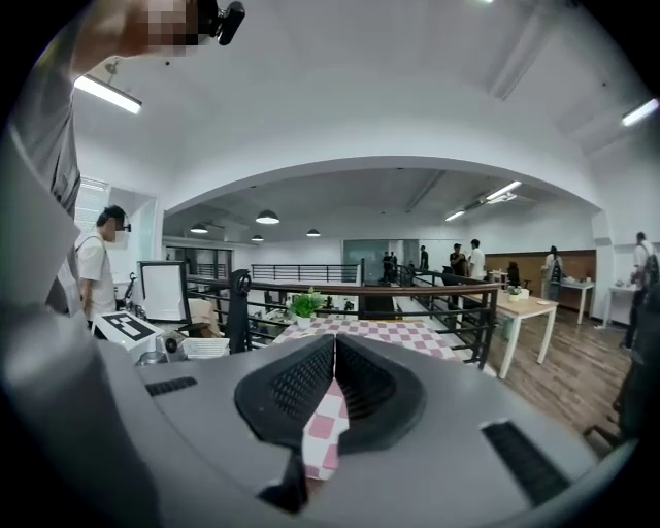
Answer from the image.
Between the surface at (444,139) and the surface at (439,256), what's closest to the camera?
the surface at (444,139)
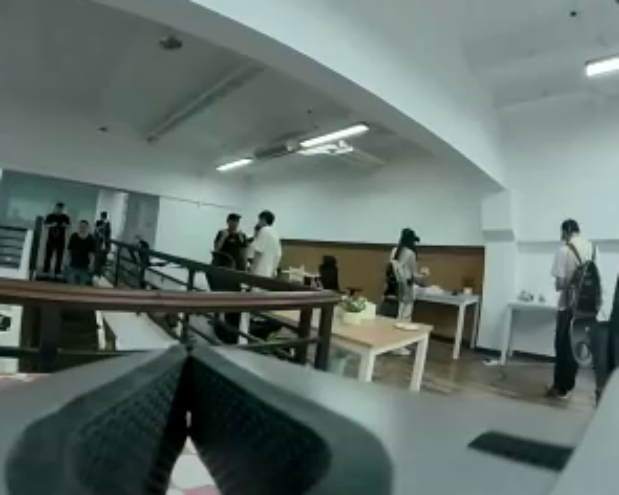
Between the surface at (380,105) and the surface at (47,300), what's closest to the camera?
the surface at (47,300)
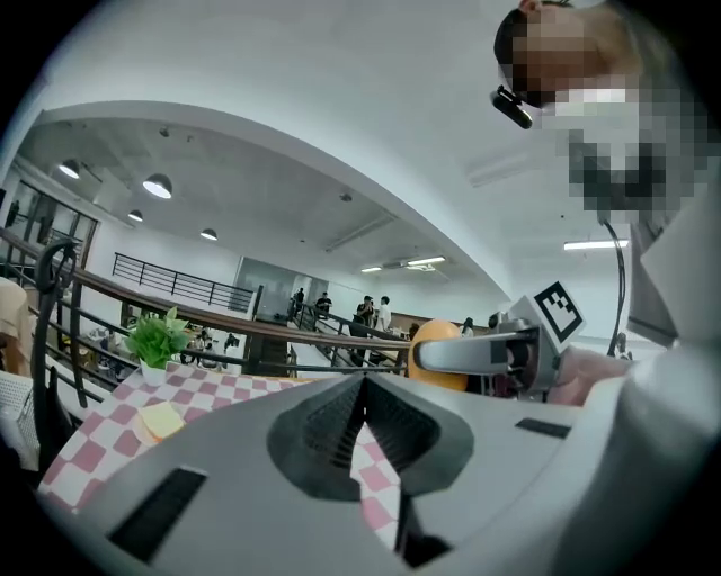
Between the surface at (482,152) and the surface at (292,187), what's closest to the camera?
the surface at (482,152)
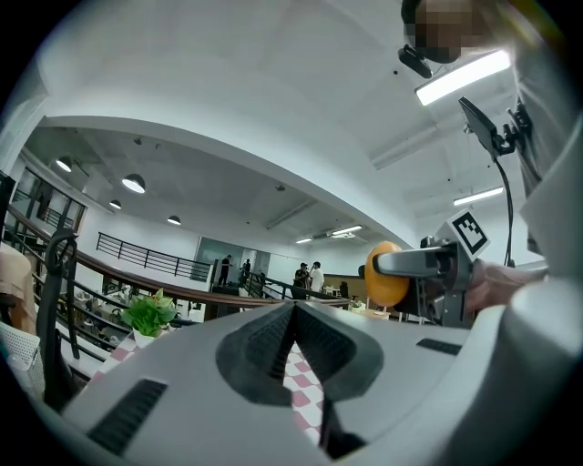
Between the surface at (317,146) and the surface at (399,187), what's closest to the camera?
the surface at (317,146)
